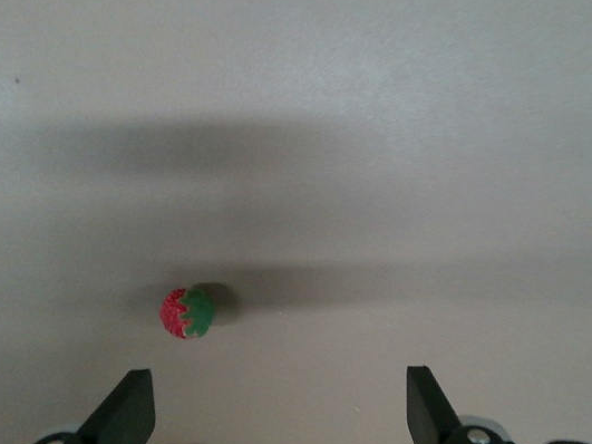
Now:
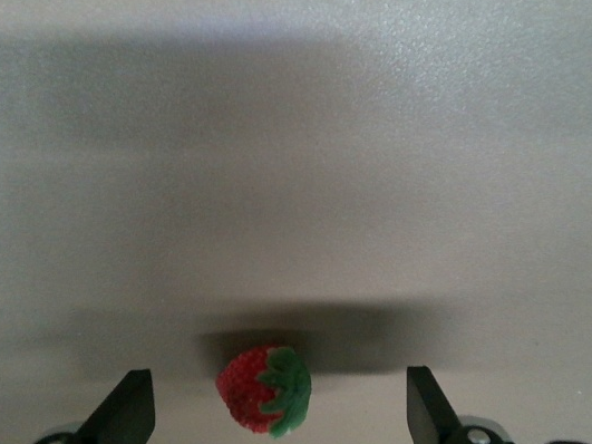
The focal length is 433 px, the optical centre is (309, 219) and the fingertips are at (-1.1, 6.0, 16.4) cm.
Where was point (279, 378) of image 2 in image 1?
[190, 301]
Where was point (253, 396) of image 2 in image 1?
[175, 313]
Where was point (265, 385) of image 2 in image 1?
[181, 304]
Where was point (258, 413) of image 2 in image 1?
[178, 322]
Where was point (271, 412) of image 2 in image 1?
[184, 320]
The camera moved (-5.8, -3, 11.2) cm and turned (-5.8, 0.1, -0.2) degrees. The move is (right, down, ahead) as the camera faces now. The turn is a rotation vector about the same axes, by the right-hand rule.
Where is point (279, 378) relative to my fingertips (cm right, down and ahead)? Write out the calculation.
In image 1: (190, 301)
Lens distortion: small
Without the rotation = (190, 301) rotated by (5.8, -0.1, 0.2) degrees = (191, 256)
Disparity in y = 256 − 378 = -122 px
Pixels from centre = 256 − 219 = 37 px
Depth = (focal length × move down − pixels from centre × move ahead) / disparity = (433 × (-3) − 37 × 11.2) / (-122) = (-1299 − 414.4) / (-122) = -1713.4 / (-122) = 14.0 cm
Right of the camera = (x − centre x) × depth / focal length = (279 − 309) × 14.0 / 433 = -1.0 cm
Down from the camera = (y − centre y) × depth / focal length = (378 − 219) × 14.0 / 433 = 5.1 cm
From the fingertips = (right, down, depth) − fingertips = (-1.0, 5.1, 14.0) − (-1.1, 6.0, 16.4) = (0.1, -0.9, -2.4) cm
Is that point where the fingertips would close? maybe
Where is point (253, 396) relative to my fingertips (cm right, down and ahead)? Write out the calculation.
In image 1: (175, 313)
Lens distortion: small
Without the rotation = (175, 313) rotated by (5.8, -0.1, 0.2) degrees = (176, 268)
Disparity in y = 268 − 396 = -128 px
Pixels from centre = 268 − 219 = 49 px
Depth = (focal length × move down − pixels from centre × move ahead) / disparity = (433 × (-3) − 49 × 11.2) / (-128) = (-1299 − 548.8) / (-128) = -1847.8 / (-128) = 14.4 cm
Right of the camera = (x − centre x) × depth / focal length = (253 − 309) × 14.4 / 433 = -1.9 cm
Down from the camera = (y − centre y) × depth / focal length = (396 − 219) × 14.4 / 433 = 5.9 cm
From the fingertips = (right, down, depth) − fingertips = (-1.9, 5.9, 14.4) − (-1.1, 6.0, 16.4) = (-0.8, -0.1, -2.0) cm
Is that point where the fingertips would close? yes
